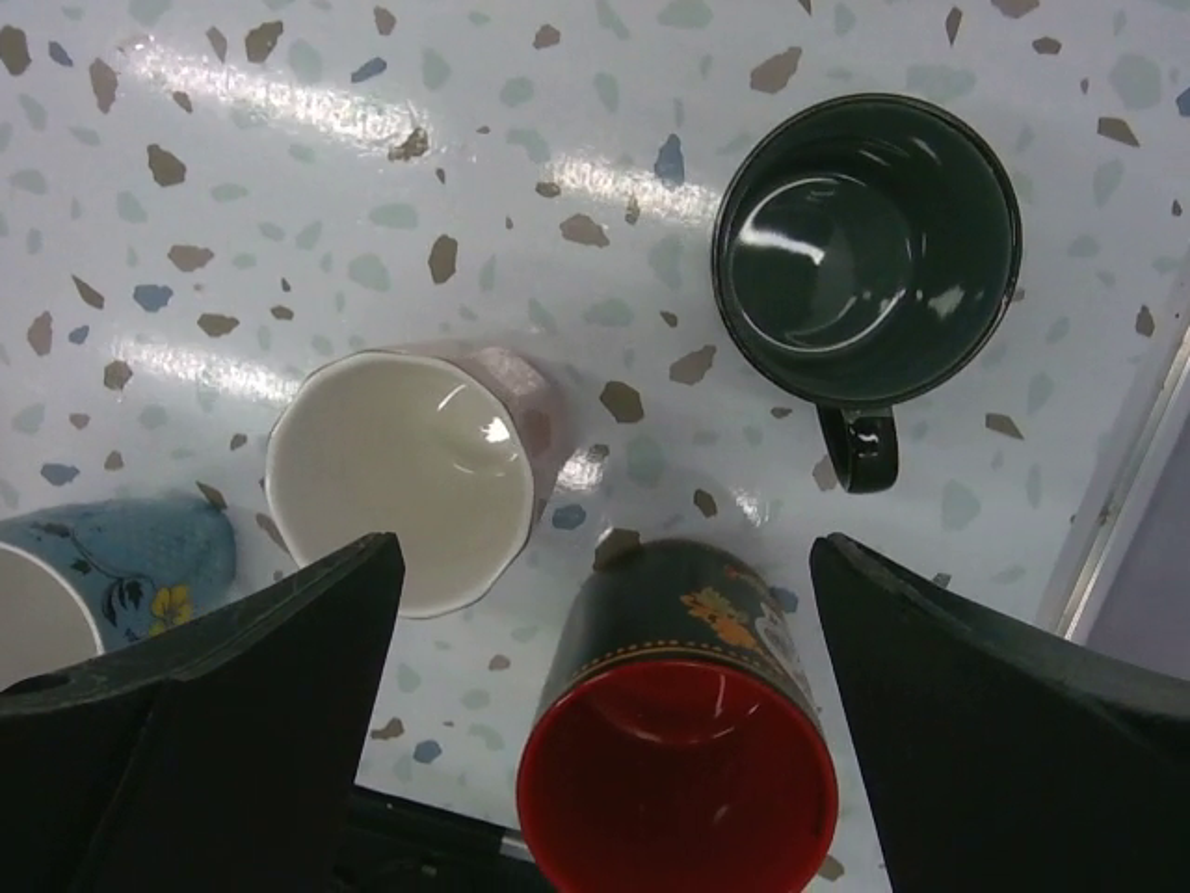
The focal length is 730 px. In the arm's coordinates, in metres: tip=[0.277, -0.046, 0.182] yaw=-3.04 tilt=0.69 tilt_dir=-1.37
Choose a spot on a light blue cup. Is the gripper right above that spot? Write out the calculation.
Light blue cup: pixel (145, 566)
Where the gripper would land: (640, 422)
Gap right in the image ≈ -0.186 m
Gap up in the image ≈ -0.047 m
Image right, in the arm's axes = (cos(yaw), sin(yaw)) = (cos(-3.04), sin(-3.04)) = (-0.995, -0.101)
Image up, in the arm's axes = (-sin(yaw), cos(yaw)) = (0.101, -0.995)
Move = gap right · image right + gap up · image up = -0.186 · (-0.995, -0.101) + (-0.047) · (0.101, -0.995) = (0.180, 0.066) m
Target = tip + move = (0.277, -0.046) + (0.180, 0.066) = (0.457, 0.020) m
Distance to move = √(0.180² + 0.066²) = 0.192 m
Lined up (within 0.02 m)? 0.192 ≥ 0.02, so no
